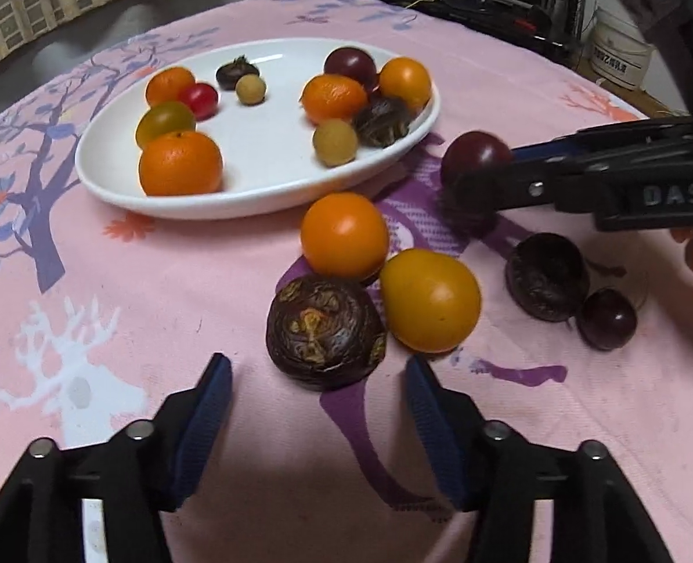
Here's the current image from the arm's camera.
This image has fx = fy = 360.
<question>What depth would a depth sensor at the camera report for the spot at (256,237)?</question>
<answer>6.7 in</answer>
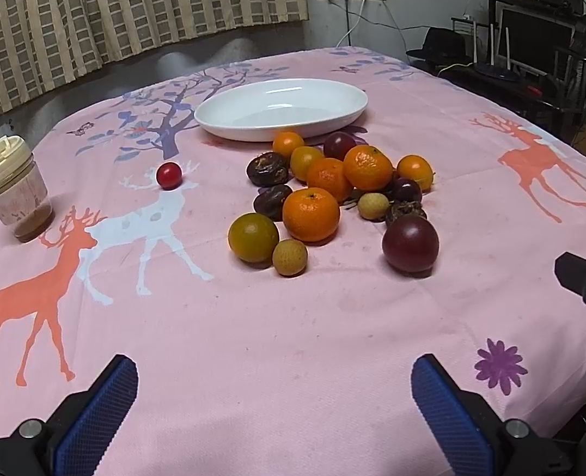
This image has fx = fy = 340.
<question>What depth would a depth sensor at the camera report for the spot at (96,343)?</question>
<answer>8.1 in</answer>
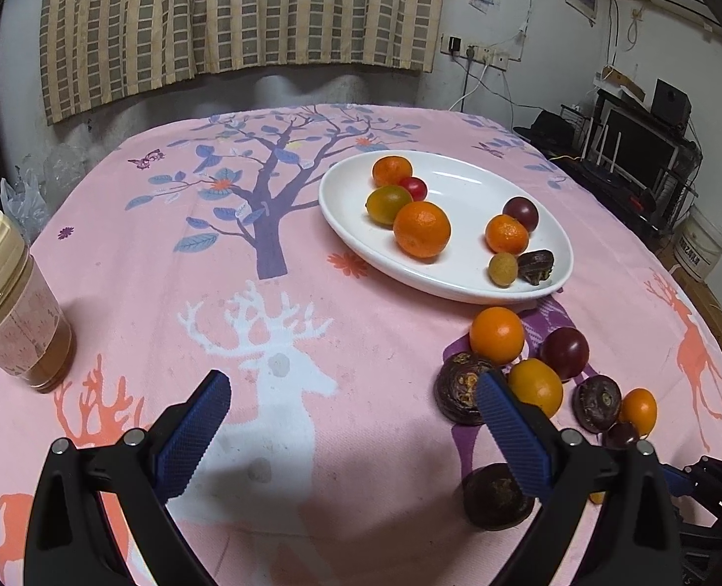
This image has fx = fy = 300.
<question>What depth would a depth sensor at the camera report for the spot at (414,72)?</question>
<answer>36.1 in</answer>
